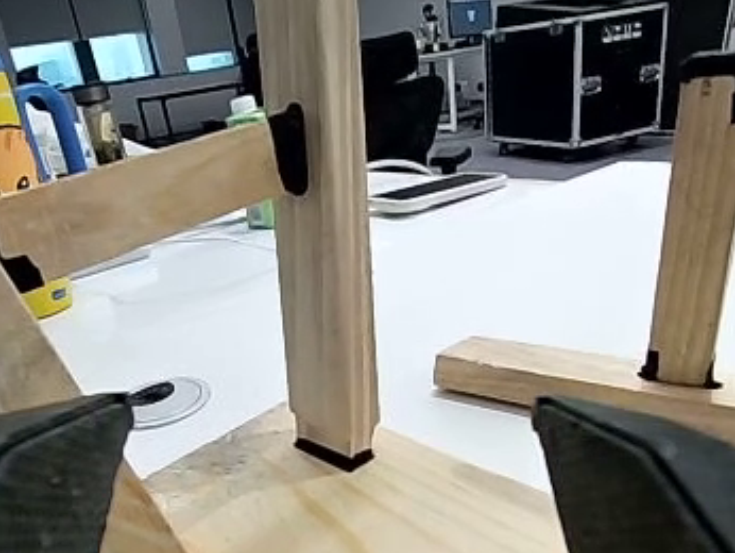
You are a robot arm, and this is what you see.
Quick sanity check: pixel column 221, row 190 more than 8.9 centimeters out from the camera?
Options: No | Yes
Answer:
Yes
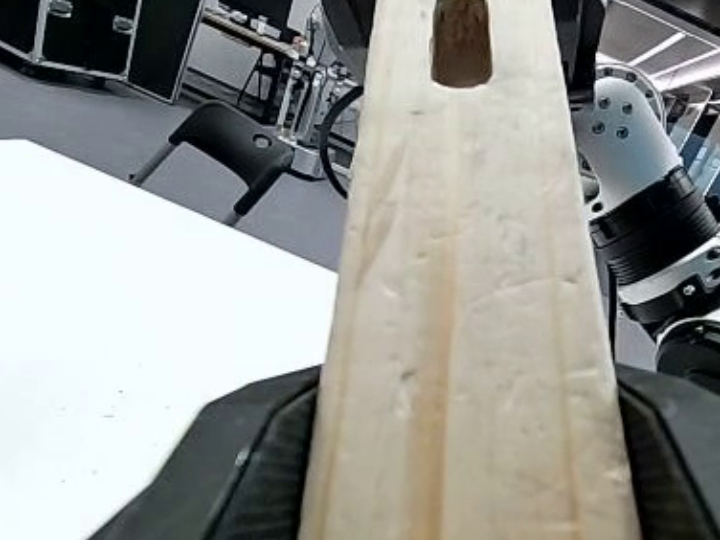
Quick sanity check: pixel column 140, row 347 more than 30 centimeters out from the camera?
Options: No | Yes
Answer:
Yes
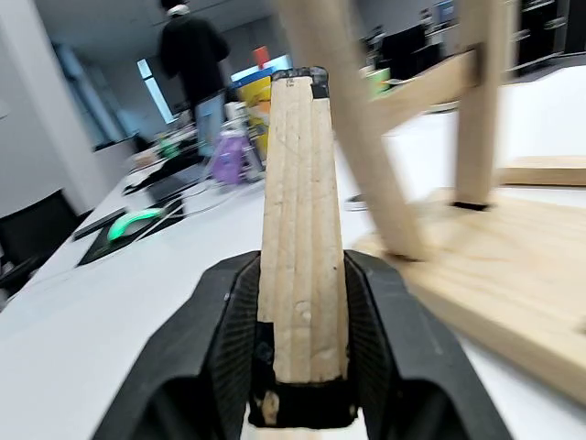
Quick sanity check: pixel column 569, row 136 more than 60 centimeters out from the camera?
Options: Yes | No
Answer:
No
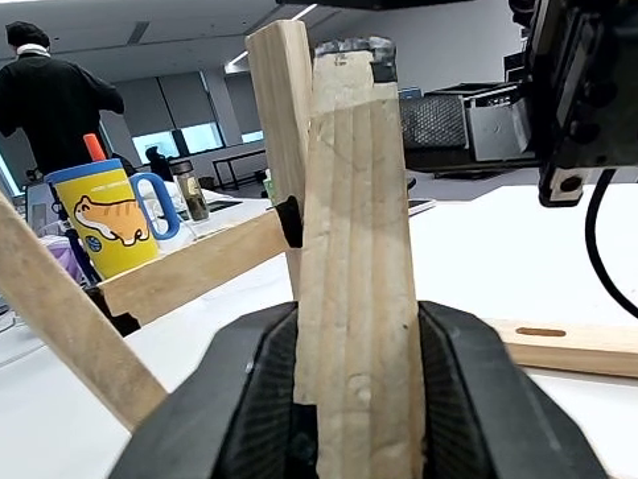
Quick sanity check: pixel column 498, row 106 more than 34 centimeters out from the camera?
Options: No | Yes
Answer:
No
